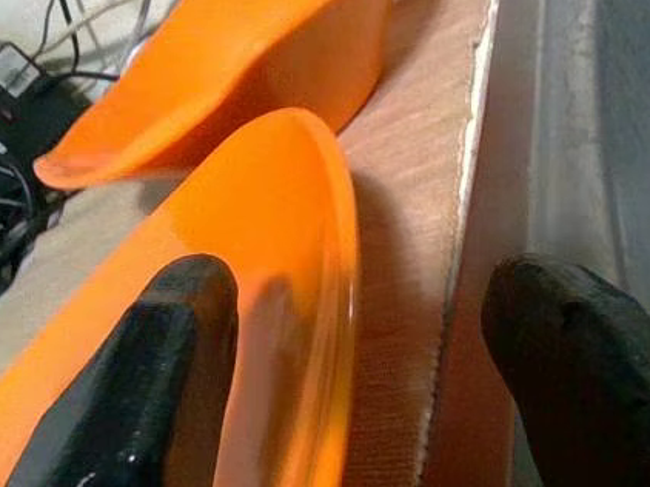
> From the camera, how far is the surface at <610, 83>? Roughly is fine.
19 centimetres
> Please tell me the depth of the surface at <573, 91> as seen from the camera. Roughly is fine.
18 centimetres
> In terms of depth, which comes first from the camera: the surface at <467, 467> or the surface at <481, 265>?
The surface at <467, 467>
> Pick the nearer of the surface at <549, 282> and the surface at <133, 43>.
The surface at <549, 282>
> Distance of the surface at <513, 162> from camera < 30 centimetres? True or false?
True
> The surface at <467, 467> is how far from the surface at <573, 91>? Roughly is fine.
12 centimetres
